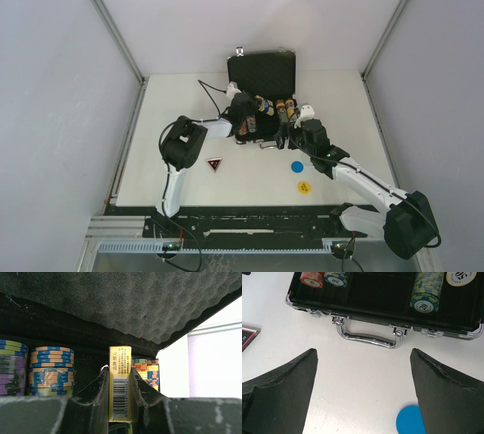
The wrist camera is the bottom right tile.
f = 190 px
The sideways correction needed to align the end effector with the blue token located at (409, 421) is 0.062 m to the right.
